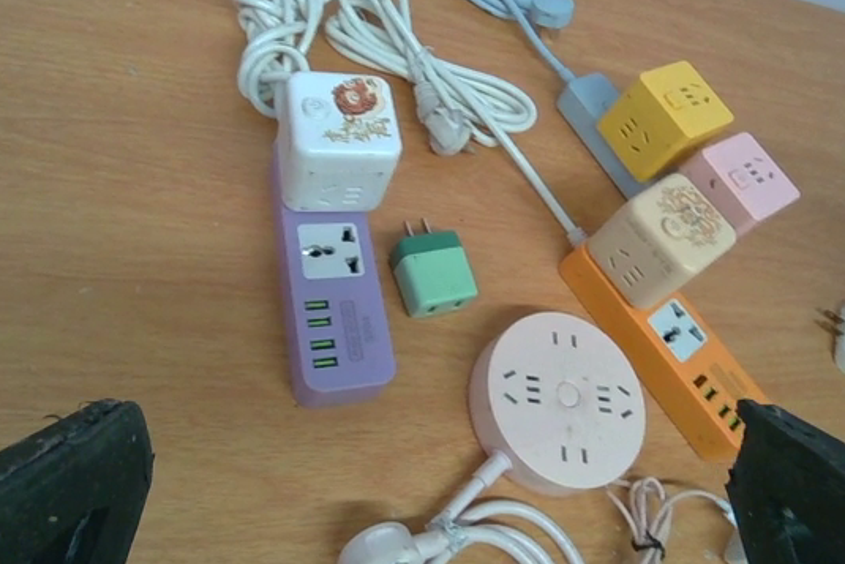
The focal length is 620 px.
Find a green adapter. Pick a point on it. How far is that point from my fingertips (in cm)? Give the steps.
Where the fingertips would meet: pixel (436, 437), depth: about 9.5 cm
Green adapter: pixel (435, 282), depth: about 36.3 cm
Forward = object depth - fingertip depth = 36.3 - 9.5 = 26.8 cm
Right of the fingertips: about 0.1 cm
Down from the fingertips: about 0.3 cm
Total distance = sqrt(forward^2 + right^2 + down^2) = sqrt(26.8^2 + 0.1^2 + 0.3^2) = 26.8 cm
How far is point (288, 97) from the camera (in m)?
0.317
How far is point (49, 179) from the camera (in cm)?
34.3
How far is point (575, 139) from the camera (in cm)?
50.3
